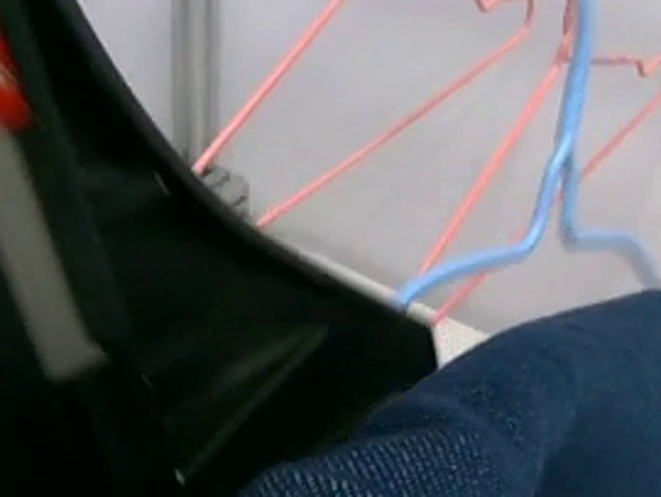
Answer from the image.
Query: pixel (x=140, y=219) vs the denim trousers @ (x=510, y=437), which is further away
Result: Pixel (x=140, y=219) is more distant.
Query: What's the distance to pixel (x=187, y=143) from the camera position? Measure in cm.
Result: That's 102.6 cm.
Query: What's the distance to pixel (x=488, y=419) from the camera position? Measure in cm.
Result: Approximately 11.6 cm.
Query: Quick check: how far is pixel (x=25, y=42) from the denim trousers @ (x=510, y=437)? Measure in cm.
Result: About 6.9 cm apart.
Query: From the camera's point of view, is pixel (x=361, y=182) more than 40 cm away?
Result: Yes
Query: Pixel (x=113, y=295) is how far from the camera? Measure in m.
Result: Close to 0.119 m.
